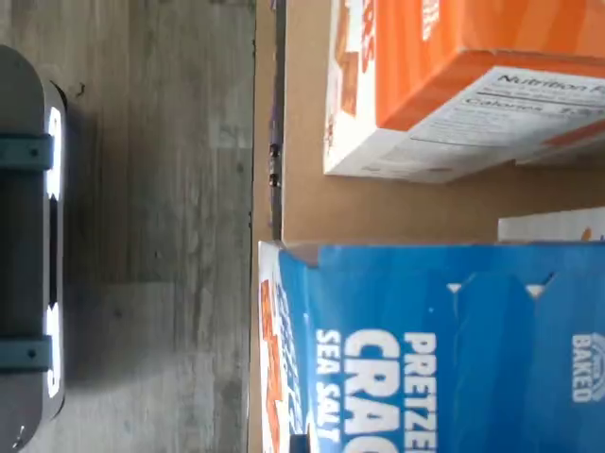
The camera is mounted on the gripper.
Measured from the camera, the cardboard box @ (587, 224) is twenty-six centimetres away.
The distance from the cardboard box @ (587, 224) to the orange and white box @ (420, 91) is fourteen centimetres.
